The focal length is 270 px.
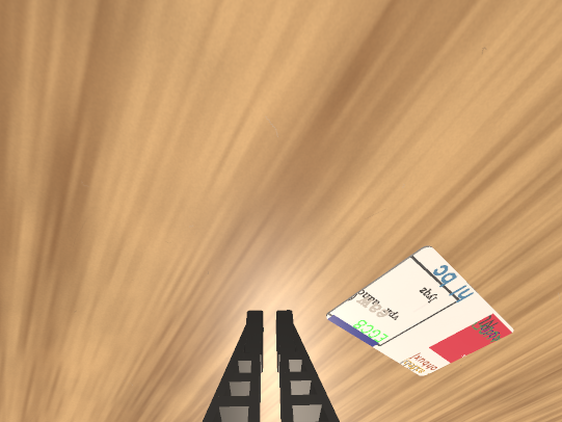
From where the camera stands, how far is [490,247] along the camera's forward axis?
10.8 centimetres

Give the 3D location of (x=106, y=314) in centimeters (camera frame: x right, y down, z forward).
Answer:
(-7.4, 4.4, 11.1)

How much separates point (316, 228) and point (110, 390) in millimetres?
147

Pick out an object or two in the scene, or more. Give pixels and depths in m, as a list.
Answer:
- card (421,314): 0.125 m

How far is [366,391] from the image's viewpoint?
0.526ft

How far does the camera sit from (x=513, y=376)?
0.535 feet

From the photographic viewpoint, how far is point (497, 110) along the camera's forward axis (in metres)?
0.081

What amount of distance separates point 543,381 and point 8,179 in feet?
0.943

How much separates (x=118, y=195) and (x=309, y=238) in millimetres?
65

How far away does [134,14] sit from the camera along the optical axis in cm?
6.3

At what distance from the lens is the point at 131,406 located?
0.151 metres

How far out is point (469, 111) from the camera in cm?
8.0

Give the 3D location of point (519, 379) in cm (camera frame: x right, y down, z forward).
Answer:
(14.7, 10.5, 16.6)

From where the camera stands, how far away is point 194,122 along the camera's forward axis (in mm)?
76
